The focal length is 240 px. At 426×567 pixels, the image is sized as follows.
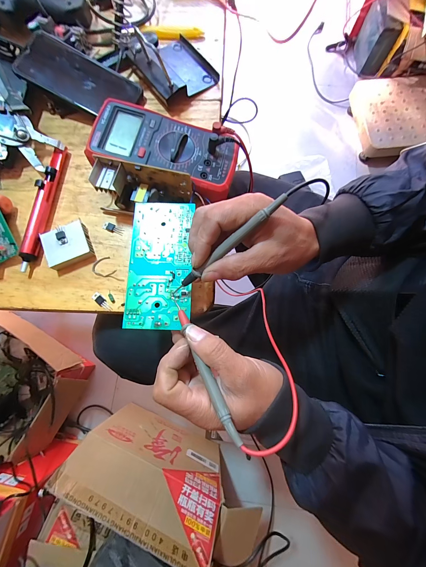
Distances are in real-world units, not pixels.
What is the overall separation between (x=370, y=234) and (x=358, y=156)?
92.8cm

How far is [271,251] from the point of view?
224 millimetres

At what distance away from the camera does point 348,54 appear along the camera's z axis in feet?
3.626

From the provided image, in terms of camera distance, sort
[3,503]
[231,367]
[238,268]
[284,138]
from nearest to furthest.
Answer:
[231,367]
[238,268]
[3,503]
[284,138]

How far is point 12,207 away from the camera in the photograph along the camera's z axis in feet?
1.070

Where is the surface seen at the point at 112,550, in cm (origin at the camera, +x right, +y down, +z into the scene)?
(-16.5, 43.8, 39.7)

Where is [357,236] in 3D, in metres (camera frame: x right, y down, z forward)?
(0.158, -0.051, 0.265)

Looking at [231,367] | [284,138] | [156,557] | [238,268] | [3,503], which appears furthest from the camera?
[284,138]

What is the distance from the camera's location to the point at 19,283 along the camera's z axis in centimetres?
31.2

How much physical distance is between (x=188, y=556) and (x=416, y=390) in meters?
0.453

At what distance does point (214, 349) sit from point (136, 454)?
0.461 metres

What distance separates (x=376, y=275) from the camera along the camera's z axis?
1.036ft

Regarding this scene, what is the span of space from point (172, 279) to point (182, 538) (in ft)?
1.548

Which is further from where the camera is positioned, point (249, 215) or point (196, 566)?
point (196, 566)

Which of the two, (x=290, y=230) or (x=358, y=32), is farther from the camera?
(x=358, y=32)

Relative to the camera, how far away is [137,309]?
0.262m

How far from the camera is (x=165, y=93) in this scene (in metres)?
0.346

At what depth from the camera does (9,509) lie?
0.475 metres

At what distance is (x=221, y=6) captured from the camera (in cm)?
40.9

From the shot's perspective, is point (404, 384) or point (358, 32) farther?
point (358, 32)

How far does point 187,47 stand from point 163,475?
0.778 m

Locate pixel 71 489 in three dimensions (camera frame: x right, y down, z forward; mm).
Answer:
(-242, 354, 415)

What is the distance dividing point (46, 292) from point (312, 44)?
1.626 m
